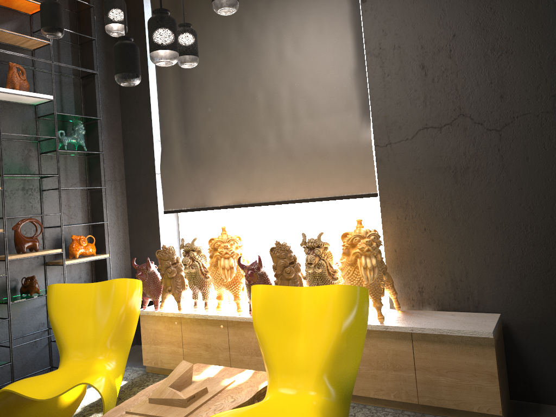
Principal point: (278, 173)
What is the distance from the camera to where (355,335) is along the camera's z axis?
2.36 meters

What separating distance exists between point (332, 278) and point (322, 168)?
39.5 inches

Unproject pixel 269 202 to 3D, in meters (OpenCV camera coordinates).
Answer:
(-0.08, 0.24, 4.09)

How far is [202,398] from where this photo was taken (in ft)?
8.41

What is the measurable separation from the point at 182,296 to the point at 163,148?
145 cm

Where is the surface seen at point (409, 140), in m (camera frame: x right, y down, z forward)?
(0.89, -0.22, 3.27)

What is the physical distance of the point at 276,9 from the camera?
4.07 metres

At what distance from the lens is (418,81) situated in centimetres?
324

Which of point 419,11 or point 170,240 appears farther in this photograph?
point 170,240

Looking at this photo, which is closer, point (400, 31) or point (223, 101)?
point (400, 31)

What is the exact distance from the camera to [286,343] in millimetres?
2465

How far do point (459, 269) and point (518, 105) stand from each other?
1.09m

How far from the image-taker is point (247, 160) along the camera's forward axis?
13.7ft

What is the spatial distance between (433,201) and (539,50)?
111 centimetres

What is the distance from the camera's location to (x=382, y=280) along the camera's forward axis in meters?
3.00

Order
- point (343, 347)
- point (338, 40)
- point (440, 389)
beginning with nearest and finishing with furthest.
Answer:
point (343, 347)
point (440, 389)
point (338, 40)

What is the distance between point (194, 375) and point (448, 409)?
151 centimetres

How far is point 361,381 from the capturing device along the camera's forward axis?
301 centimetres

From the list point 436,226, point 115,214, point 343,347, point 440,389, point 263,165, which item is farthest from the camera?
point 115,214

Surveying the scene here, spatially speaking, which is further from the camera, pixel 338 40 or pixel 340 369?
pixel 338 40

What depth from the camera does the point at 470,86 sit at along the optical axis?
10.1 feet

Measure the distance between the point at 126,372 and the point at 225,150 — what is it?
2064mm

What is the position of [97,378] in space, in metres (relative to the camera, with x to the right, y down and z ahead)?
(-1.03, 1.16, 2.73)
